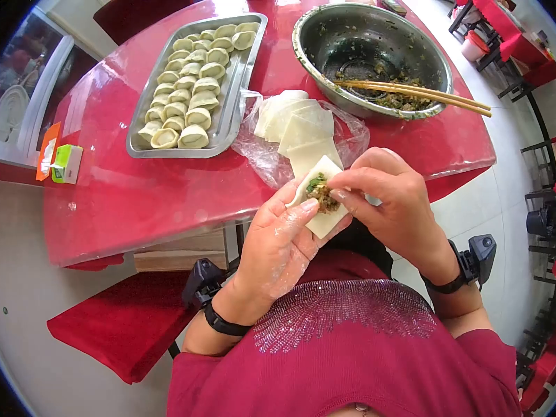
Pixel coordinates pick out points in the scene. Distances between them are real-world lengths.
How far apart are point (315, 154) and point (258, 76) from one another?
199mm

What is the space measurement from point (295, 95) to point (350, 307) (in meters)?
0.275

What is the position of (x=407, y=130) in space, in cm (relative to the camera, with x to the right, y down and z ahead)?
(19.9, -12.2, 27.1)

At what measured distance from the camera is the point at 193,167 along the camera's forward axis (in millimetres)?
301

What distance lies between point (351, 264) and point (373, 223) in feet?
0.687

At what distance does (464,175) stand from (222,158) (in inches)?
23.36

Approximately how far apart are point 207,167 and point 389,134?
0.274 m

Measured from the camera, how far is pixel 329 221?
0.199 metres

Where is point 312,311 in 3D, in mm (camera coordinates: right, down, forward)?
(34, 104, 197)

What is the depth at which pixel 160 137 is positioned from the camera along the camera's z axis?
11.24 inches

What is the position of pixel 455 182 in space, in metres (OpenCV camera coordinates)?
(0.487, -0.078, 0.437)

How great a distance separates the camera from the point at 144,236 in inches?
12.12

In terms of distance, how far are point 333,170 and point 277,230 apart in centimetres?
8.0

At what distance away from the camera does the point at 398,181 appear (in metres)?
0.137

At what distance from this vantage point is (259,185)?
0.949ft

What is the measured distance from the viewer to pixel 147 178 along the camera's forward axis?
12.27 inches

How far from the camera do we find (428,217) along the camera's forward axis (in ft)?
0.462

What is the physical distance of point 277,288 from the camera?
194 mm
